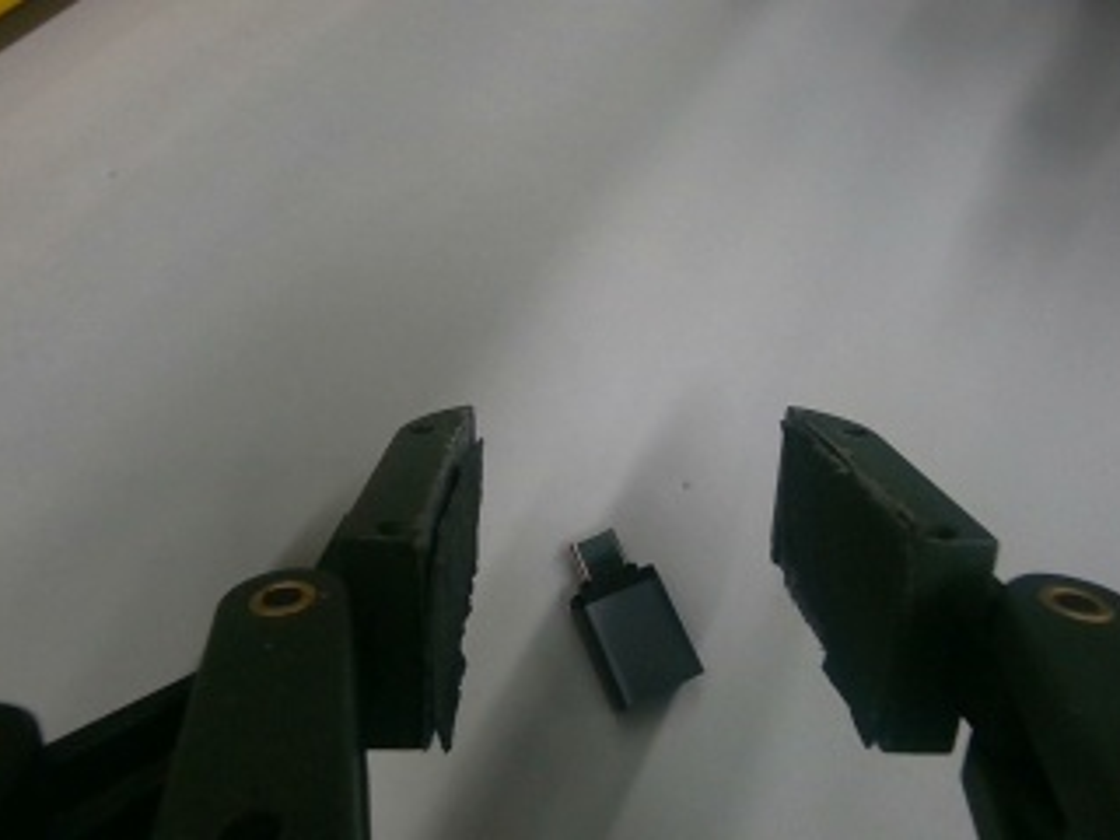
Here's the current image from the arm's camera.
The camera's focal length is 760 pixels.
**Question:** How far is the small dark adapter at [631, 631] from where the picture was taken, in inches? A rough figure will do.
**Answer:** Around 5 inches

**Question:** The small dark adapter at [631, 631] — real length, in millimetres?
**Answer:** Around 26 millimetres

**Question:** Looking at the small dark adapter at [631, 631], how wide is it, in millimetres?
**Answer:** Around 15 millimetres

